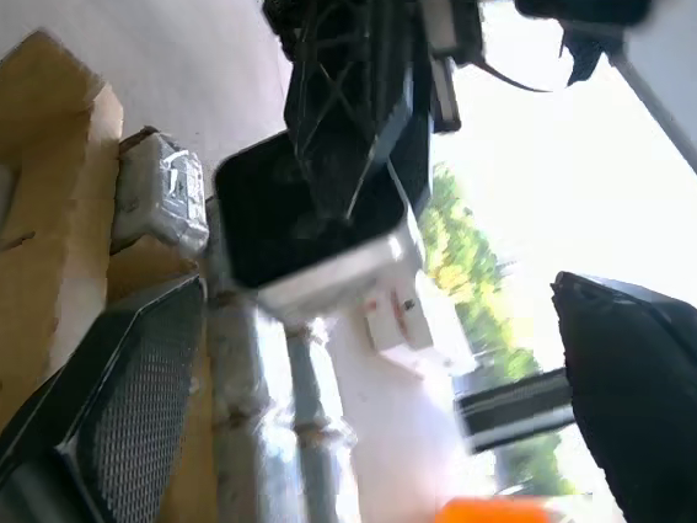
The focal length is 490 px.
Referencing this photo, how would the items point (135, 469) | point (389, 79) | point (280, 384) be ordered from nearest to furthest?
point (135, 469), point (389, 79), point (280, 384)

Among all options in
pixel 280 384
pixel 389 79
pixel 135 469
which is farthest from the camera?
pixel 280 384

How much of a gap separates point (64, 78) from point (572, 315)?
0.146 metres

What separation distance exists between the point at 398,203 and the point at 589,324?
50mm

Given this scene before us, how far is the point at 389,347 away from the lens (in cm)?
40.1

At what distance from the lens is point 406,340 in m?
0.401

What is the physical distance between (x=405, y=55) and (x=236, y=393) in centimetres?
10.6

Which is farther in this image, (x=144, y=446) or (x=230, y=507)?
(x=230, y=507)

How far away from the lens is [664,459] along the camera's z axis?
2.62 inches

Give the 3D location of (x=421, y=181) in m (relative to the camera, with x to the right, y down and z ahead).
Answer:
(0.019, -0.021, 0.128)

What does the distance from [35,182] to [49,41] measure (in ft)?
0.132

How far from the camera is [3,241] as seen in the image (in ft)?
0.446

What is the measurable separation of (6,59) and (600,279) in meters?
0.156

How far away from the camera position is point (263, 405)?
0.145 meters

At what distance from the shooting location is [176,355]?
3.35 inches

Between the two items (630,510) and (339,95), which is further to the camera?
(339,95)

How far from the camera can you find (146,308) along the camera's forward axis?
2.91 inches

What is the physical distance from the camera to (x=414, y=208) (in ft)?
0.414

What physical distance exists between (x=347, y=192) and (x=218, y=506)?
96 millimetres

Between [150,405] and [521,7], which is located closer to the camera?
[150,405]

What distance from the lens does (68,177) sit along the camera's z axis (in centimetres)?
13.2

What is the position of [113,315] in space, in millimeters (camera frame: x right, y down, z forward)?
(-35, 8, 72)

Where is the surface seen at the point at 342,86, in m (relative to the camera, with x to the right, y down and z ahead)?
(-0.001, -0.041, 0.114)
